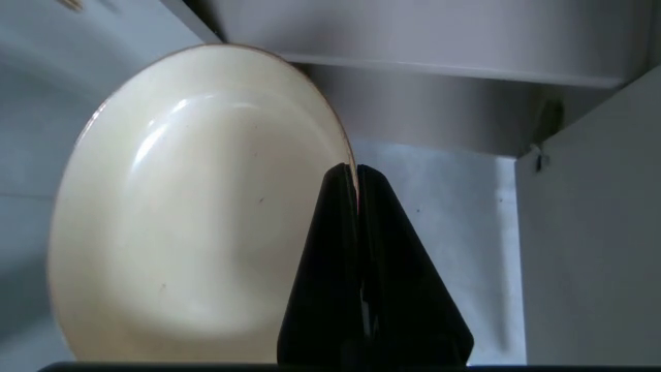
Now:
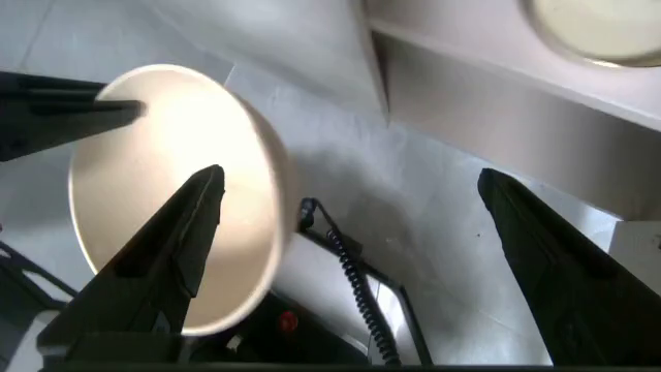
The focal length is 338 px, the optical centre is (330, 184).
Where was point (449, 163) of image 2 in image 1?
[374, 156]
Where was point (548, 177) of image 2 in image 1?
[447, 141]
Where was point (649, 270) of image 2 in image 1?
[537, 190]
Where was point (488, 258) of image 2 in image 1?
[431, 228]
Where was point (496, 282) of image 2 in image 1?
[444, 247]
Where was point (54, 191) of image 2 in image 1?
[14, 282]
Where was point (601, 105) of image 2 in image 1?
[417, 69]
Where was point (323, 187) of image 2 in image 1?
hidden
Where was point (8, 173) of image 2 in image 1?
out of view
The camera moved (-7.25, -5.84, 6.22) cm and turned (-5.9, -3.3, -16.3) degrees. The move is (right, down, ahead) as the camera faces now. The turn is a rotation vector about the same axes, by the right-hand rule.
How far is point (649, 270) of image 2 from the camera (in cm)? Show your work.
In image 1: (537, 190)
Lens distortion: small
Corrected for the turn = (537, 190) rotated by (5.9, 3.3, 16.3) degrees = (558, 218)
Shift in x = 558 - 649 = -91 px
Pixels from centre = 558 - 330 = 228 px
Depth = (focal length * move right - pixels from centre * move ahead) / shift = (338 * (-7.25) - 228 * 6.22) / (-91) = (-2450.5 - 1418.16) / (-91) = -3868.66 / (-91) = 42.5 cm
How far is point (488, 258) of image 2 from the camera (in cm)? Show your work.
In image 1: (431, 228)
Lens distortion: small
Corrected for the turn = (431, 228) rotated by (5.9, 3.3, 16.3) degrees = (439, 223)
Shift in x = 439 - 488 = -49 px
Pixels from centre = 439 - 330 = 109 px
Depth = (focal length * move right - pixels from centre * move ahead) / shift = (338 * (-7.25) - 109 * 6.22) / (-49) = (-2450.5 - 677.98) / (-49) = -3128.48 / (-49) = 63.8 cm
